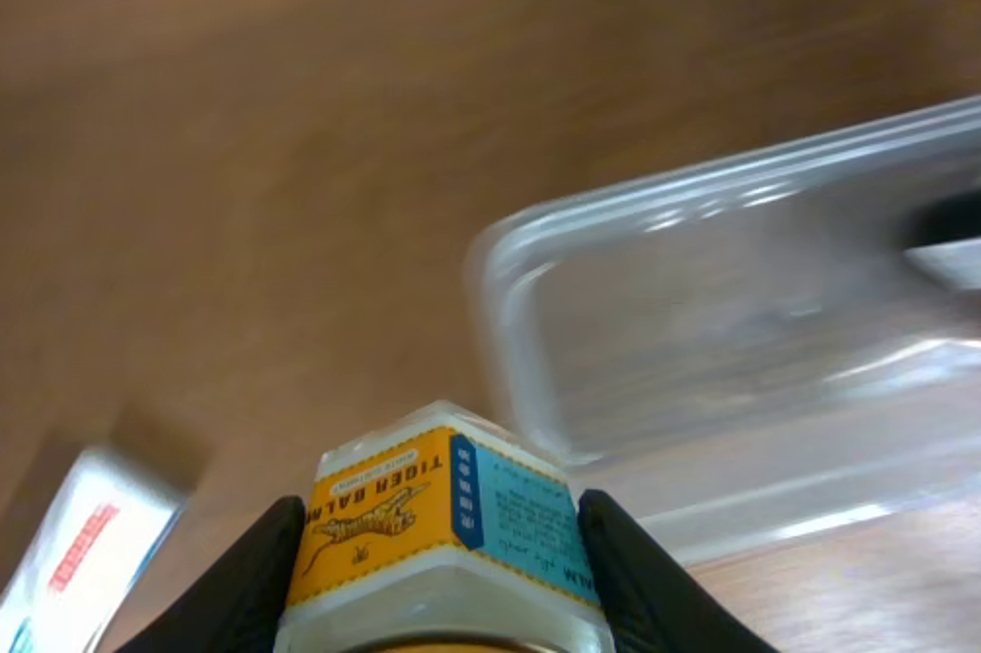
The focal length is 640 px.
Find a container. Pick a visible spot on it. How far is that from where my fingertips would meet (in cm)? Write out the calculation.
Where the fingertips would meet: at (443, 527), depth ≈ 9.5 cm
Container: at (761, 383), depth ≈ 31.9 cm
Forward = object depth − fingertip depth = 31.9 − 9.5 = 22.4 cm
Right of the fingertips ≈ 15.9 cm
Down from the fingertips ≈ 0.6 cm
Straight-line distance = √(forward² + right² + down²) = √(22.4² + 15.9² + 0.6²) = 27.5 cm
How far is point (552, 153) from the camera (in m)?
0.32
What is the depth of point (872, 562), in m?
0.32
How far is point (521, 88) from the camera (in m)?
0.32
